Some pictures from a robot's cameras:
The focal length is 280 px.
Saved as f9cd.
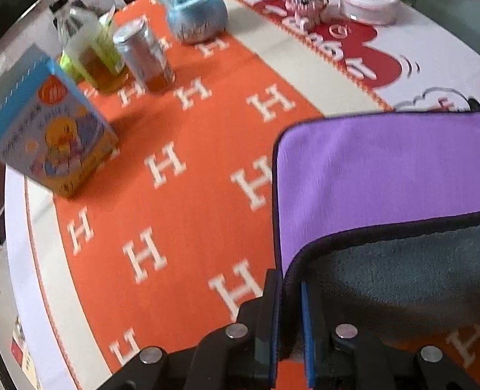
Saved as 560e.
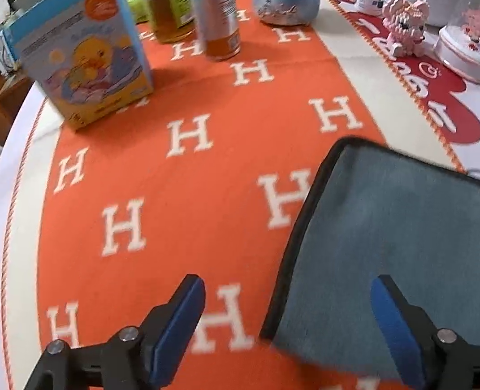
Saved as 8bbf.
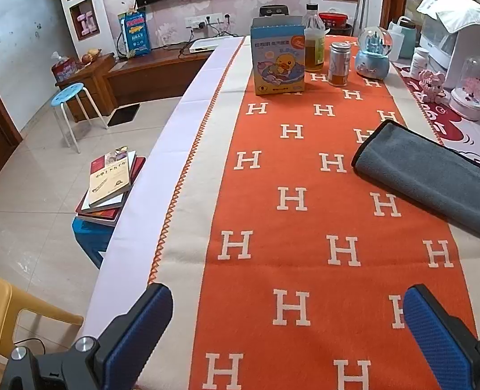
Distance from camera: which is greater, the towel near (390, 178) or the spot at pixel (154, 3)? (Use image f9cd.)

The spot at pixel (154, 3)

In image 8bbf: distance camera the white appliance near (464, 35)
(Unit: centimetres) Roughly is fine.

46 cm

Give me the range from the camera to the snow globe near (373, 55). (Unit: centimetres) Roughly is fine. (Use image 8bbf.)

62 cm

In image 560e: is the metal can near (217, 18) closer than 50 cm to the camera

Yes

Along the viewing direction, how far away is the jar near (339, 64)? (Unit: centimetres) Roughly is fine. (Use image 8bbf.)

60 cm

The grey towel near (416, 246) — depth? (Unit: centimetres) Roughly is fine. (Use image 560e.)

18 cm

